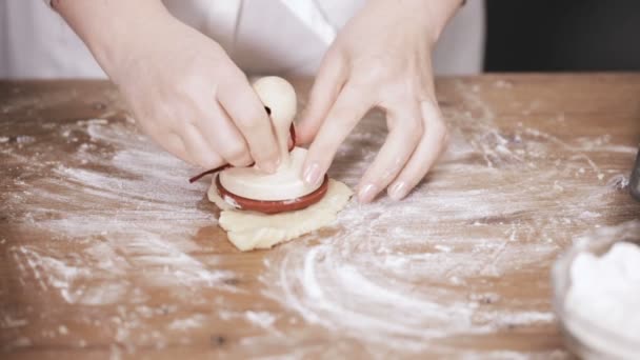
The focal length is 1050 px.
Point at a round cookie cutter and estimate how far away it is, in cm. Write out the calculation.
Pixel: (265, 203)
Edges: (188, 180), (323, 195)
Size in pixels = sqrt((323 - 188)**2 + (195 - 180)**2) = 136 px
Physical size ~ 9.7 cm
Distance = focal length * physical size / size in pixels = 1050 * 9.7 / 136 = 74.9 cm
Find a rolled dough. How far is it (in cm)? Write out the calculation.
Pixel: (278, 223)
Edges: (222, 227), (345, 204)
Size in pixels = sqrt((345 - 222)**2 + (227 - 204)**2) = 125 px
Physical size ~ 8.8 cm
Distance = focal length * physical size / size in pixels = 1050 * 8.8 / 125 = 73.9 cm
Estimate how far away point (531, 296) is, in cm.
67.0
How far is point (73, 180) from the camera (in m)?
0.801
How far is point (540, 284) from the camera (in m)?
0.680
